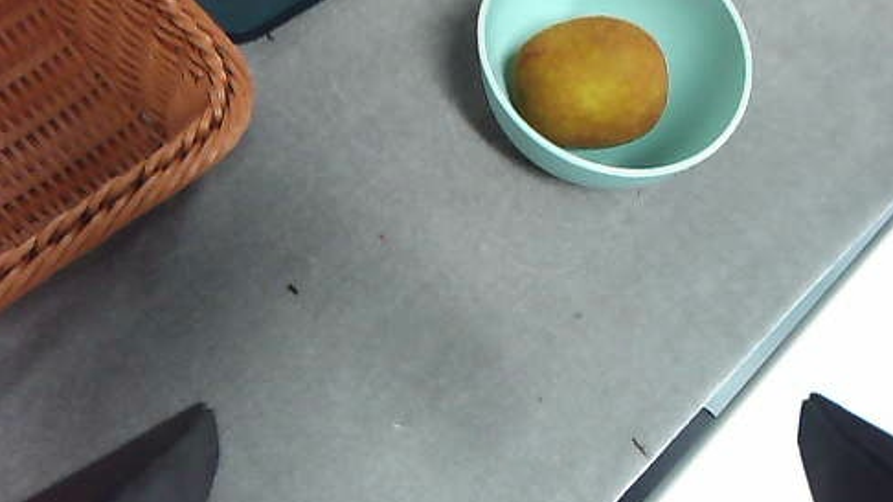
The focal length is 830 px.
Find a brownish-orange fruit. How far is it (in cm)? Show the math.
Location: (590, 74)
Opposite edges: (513, 82), (667, 82)
Size in the image = 667 − 513 = 154 px
Physical size ≈ 6.8 cm
Distance = focal length × physical size / size in the image = 830 × 6.8 / 154 = 36.6 cm
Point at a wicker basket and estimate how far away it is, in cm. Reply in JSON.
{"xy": [79, 91], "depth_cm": 35.1}
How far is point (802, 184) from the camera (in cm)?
40.8
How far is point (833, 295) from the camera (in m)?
0.393
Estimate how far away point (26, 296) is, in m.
0.325
